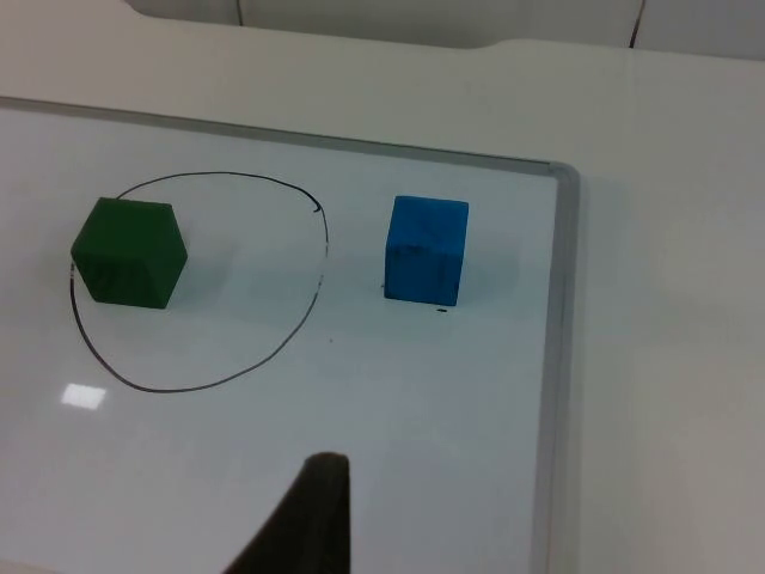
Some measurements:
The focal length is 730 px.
**Is the green cube at pixel (128, 251) less or more of a hazard to an arm working on the left side of the view than to one on the right?**
more

**In a pixel editor, which arrow, right or left, would you hold to drag a marker placed on the blue cube at pixel (428, 227) over to the drawn circle at pixel (295, 245)?**
left

**If image x increased to the left instead, would the x of the green cube at pixel (128, 251) minus the x of the blue cube at pixel (428, 227) be negative or positive?**
positive

